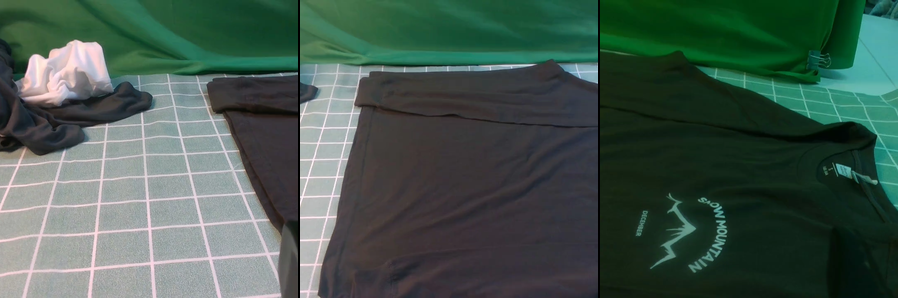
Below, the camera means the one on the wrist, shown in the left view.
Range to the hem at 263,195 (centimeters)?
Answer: 36.5cm
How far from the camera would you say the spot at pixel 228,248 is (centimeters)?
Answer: 31.1cm
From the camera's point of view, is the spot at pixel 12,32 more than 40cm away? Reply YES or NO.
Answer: YES
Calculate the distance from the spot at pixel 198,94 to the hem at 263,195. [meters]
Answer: 0.245m
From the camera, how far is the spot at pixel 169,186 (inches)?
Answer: 15.2in
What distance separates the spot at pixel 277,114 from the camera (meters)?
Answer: 0.504m
